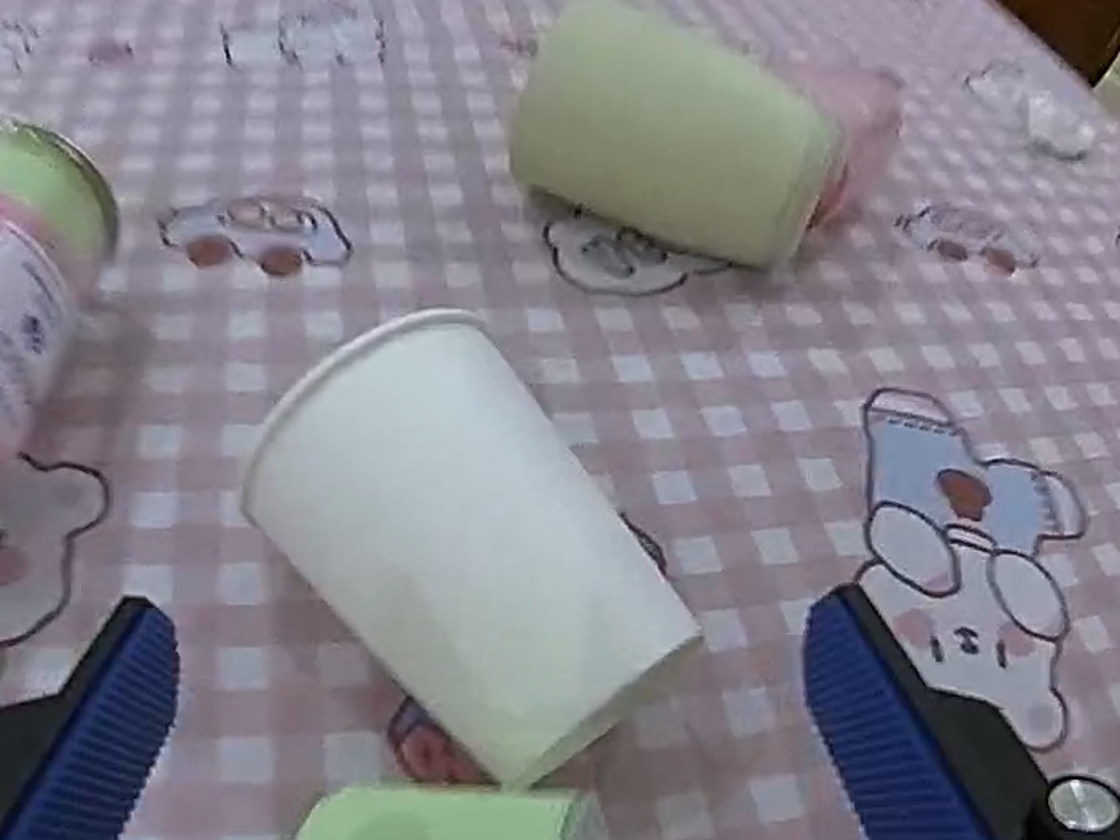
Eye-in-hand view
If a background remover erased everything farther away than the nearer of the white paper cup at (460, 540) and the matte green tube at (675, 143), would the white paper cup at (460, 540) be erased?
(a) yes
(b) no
(b) no

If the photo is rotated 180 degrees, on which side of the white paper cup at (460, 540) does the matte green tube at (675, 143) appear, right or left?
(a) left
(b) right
(a) left

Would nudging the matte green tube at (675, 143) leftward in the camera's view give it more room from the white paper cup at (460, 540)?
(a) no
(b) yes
(a) no

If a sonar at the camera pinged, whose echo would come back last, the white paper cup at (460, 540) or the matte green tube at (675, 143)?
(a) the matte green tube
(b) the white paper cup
(a) the matte green tube

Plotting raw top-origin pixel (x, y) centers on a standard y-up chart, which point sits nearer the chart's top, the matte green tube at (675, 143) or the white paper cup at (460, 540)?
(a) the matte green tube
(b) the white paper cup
(b) the white paper cup

